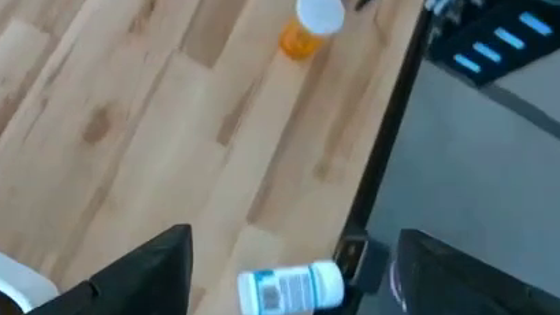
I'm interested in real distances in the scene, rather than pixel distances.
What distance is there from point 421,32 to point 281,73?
18.7cm

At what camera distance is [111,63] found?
40.4 centimetres

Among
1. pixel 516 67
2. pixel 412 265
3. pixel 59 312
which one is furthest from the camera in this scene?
pixel 516 67

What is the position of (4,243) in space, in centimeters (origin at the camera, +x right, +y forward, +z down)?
(-22.2, 34.4, 6.9)

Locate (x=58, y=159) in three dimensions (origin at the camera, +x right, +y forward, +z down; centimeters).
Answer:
(-19.0, 37.1, 0.2)

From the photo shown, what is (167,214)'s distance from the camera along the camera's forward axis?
39.0 cm

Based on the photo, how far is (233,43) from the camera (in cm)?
44.8

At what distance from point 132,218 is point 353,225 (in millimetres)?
213

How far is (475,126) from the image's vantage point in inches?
62.64

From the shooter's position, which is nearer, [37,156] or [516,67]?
[37,156]

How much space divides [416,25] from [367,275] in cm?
30.6

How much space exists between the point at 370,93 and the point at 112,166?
0.275 meters

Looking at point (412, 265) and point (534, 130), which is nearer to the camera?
point (412, 265)

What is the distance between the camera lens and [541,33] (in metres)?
0.624

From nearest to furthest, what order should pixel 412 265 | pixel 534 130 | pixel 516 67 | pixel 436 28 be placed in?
pixel 412 265
pixel 436 28
pixel 516 67
pixel 534 130

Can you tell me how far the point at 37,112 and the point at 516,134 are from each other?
5.462ft

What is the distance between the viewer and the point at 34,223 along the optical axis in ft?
1.161

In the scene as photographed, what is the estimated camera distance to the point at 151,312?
0.074 metres

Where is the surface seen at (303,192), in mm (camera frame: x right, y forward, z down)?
(22, 436, 35)

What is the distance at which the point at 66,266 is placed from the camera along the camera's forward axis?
35.4 centimetres

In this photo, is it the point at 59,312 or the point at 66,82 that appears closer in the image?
the point at 59,312

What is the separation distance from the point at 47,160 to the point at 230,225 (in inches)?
6.61

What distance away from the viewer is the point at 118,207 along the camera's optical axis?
14.87 inches
